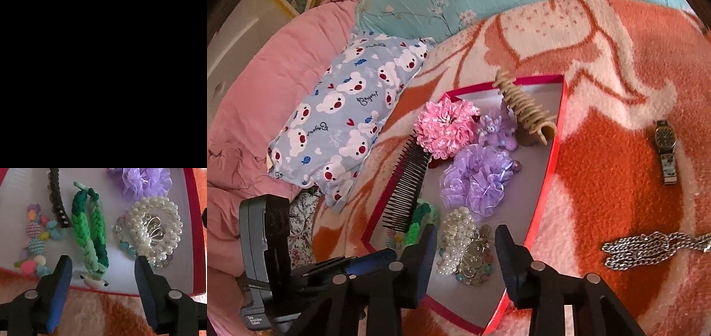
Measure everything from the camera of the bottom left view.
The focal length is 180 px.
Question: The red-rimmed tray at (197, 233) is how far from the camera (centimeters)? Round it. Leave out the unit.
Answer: 18

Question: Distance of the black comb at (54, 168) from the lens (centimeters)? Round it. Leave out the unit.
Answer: 16

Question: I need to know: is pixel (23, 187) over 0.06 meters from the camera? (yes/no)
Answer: yes

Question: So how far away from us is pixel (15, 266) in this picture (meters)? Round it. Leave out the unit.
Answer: 0.13

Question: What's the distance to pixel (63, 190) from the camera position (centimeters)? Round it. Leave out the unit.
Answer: 16

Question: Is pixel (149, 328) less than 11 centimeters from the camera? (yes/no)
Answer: no

